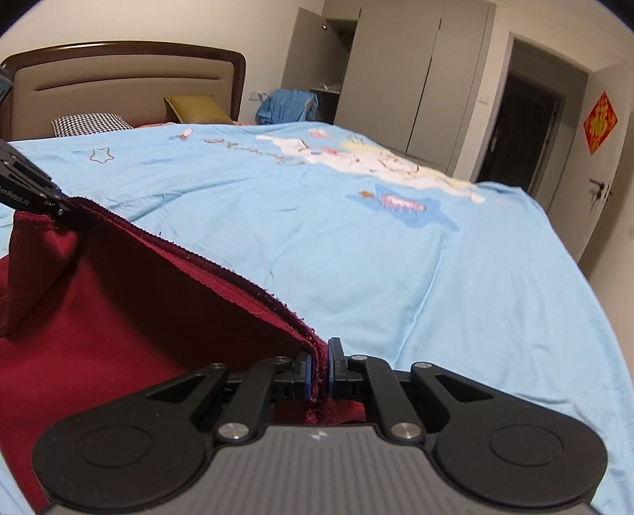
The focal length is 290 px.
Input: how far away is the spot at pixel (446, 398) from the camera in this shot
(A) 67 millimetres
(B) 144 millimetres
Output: (A) 67 millimetres
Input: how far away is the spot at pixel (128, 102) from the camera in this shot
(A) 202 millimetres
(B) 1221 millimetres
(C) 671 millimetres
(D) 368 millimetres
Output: (B) 1221 millimetres
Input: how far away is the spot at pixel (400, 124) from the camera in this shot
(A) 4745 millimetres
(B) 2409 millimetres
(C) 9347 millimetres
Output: (B) 2409 millimetres
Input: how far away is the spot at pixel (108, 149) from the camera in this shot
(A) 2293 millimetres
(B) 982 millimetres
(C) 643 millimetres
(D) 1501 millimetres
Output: (C) 643 millimetres
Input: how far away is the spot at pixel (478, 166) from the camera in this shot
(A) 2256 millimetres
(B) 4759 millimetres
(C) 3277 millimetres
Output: (A) 2256 millimetres
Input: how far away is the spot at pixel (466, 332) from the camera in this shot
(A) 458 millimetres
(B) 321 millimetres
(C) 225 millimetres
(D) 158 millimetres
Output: (B) 321 millimetres
